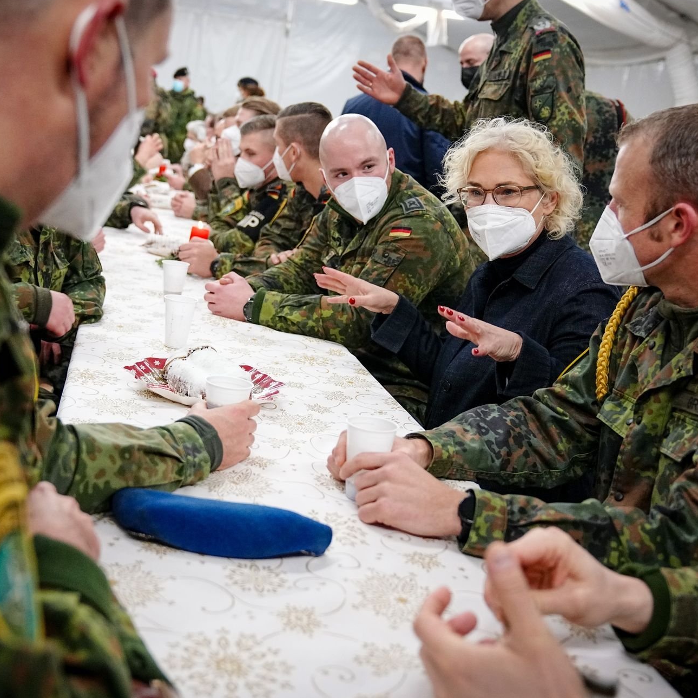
the white plastic cup at (368, 443) ↔ the blonde woman with curly hair at (506, 288) distance (metres) ... 0.77
estimated 3D distance, pixel (185, 525) to the eyeglasses with thin frames at (493, 193) (metres) ... 1.03
closer: pixel (665, 520) or the blonde woman with curly hair at (506, 288) ... pixel (665, 520)
more remote of the white plastic cup at (368, 443) and the eyeglasses with thin frames at (493, 193) ... eyeglasses with thin frames
pixel (507, 261) observed depth (metres) ... 1.97
viewer distance to pixel (185, 525) (metres) ... 1.12
